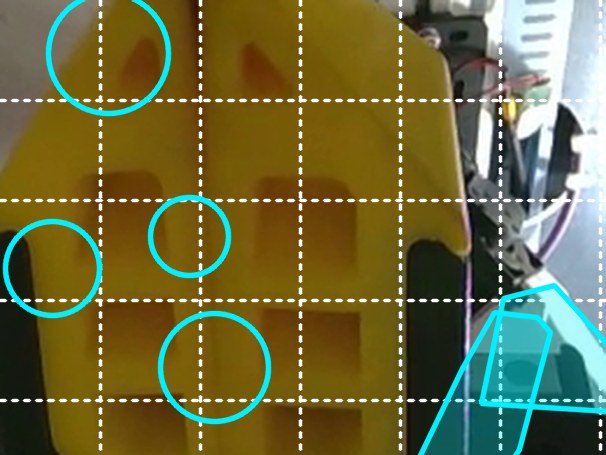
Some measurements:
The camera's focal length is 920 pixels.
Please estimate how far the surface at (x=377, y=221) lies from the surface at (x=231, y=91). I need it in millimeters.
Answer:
~19 mm
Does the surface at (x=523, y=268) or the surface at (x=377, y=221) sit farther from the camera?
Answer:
The surface at (x=523, y=268), it's more distant.
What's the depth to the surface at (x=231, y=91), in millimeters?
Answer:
Roughly 86 mm.
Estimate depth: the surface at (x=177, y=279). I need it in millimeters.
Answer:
I'd say 91 mm.
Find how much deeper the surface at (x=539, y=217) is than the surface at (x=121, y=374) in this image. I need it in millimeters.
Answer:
Roughly 504 mm.
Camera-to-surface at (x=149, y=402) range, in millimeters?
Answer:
That's 103 mm.
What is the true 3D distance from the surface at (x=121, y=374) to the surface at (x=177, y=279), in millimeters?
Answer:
Around 13 mm, point to point.
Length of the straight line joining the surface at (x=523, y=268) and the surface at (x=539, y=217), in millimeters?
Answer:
It comes to 167 mm.
